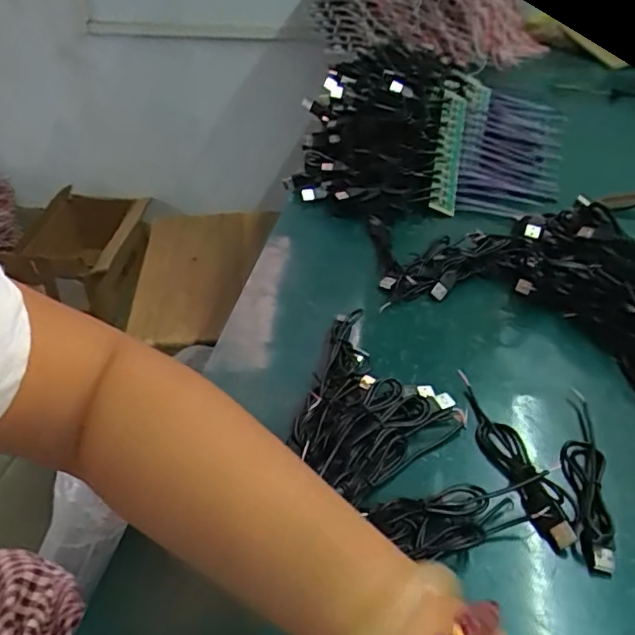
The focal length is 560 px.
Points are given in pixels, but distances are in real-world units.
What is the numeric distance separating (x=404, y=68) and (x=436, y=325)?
0.342 meters

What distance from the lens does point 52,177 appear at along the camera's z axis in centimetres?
170.3

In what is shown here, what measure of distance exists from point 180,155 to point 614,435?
4.650ft

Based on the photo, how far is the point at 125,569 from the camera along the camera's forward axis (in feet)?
0.937

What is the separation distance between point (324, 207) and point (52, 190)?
4.593 feet

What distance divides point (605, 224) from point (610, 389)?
14.7 centimetres

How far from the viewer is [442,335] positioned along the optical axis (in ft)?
1.555

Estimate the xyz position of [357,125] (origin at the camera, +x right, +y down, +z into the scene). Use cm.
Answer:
(4.5, -21.7, 63.3)

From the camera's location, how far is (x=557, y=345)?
46.8 centimetres

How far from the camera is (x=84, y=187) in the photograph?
1.729 metres

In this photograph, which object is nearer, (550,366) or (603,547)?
(603,547)

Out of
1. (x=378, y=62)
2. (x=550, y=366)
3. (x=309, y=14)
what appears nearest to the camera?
(x=550, y=366)

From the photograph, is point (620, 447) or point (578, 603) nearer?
point (578, 603)

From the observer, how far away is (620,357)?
0.446 meters

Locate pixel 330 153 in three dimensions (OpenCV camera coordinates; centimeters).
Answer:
(1.5, -18.7, 64.0)

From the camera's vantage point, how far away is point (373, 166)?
24.27 inches

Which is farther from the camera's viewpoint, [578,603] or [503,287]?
[503,287]

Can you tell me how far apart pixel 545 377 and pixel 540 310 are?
3.00 inches

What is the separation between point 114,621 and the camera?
0.904 ft

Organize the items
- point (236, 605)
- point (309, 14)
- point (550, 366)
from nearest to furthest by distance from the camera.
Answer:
point (236, 605), point (550, 366), point (309, 14)

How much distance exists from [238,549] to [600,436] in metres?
0.281

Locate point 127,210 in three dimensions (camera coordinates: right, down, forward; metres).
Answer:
(-0.532, -0.300, 1.566)

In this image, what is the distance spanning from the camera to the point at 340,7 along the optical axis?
1.020m
